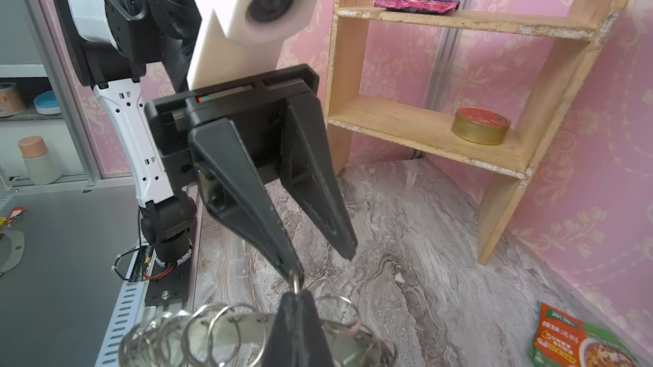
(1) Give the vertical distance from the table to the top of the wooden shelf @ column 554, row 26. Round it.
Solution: About 43cm.
